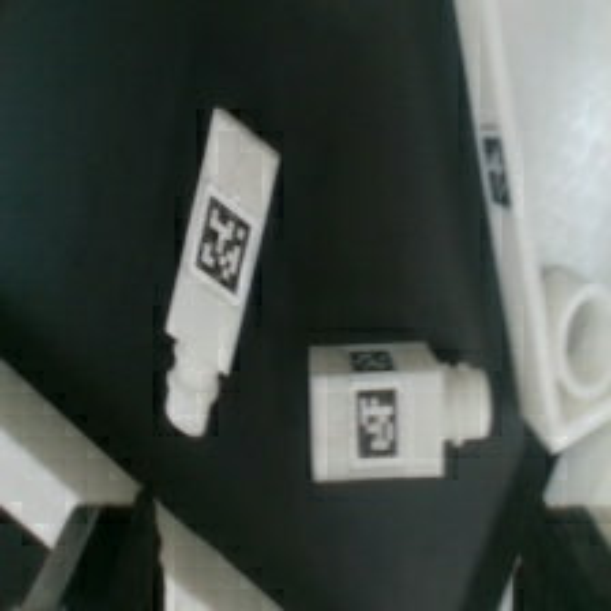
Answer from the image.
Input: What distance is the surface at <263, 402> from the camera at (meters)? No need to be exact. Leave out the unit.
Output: 0.23
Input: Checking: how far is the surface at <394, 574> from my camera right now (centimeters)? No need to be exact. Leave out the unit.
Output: 25
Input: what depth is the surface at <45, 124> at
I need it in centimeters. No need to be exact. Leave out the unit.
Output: 21
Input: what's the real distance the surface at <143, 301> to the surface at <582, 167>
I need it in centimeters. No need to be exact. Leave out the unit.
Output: 23
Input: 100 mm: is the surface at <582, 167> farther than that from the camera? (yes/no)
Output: Yes.
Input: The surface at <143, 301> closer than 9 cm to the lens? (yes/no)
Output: No.
